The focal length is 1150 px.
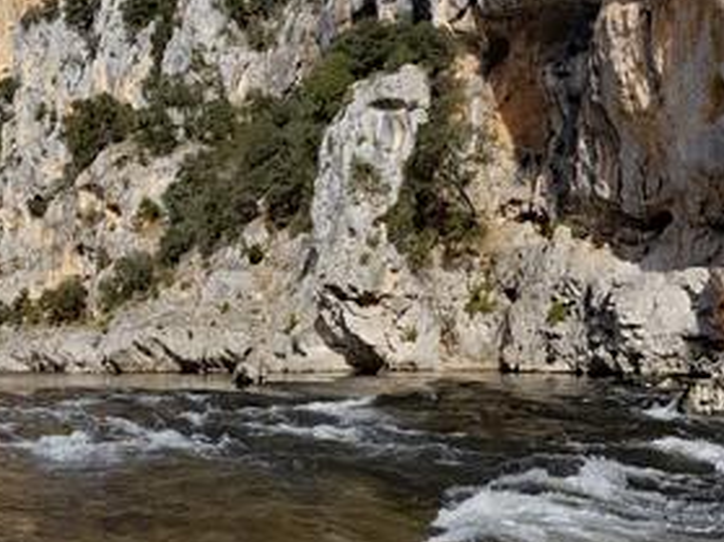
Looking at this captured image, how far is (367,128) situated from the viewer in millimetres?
37740

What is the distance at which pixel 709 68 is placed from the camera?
27017mm

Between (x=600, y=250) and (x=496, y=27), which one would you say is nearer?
(x=600, y=250)

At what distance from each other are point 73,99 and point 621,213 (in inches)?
1463

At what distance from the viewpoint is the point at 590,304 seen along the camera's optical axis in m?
29.9

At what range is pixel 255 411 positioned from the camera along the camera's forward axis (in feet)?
77.4

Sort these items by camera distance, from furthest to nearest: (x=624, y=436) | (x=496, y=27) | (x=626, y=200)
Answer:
1. (x=496, y=27)
2. (x=626, y=200)
3. (x=624, y=436)

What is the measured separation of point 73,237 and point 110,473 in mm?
38278

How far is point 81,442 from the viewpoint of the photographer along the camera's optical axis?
1866cm

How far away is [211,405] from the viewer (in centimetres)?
2511

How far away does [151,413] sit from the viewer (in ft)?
78.1

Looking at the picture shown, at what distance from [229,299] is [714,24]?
20.0m

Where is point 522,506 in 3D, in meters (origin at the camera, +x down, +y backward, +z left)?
(2.45, -12.13, -1.67)

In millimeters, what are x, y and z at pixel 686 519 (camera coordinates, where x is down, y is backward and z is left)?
(2425, -11400, -3169)

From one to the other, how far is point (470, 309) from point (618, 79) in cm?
775

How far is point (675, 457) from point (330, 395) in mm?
12463

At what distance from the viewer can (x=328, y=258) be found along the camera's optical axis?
3590 cm

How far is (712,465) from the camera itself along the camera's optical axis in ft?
47.2

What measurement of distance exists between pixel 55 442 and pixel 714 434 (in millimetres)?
10258

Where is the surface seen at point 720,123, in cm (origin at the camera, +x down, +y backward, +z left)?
(-348, -2681, -838)

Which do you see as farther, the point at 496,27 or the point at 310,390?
the point at 496,27

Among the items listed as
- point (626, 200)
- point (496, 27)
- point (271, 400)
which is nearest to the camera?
point (271, 400)

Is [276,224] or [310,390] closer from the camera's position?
[310,390]
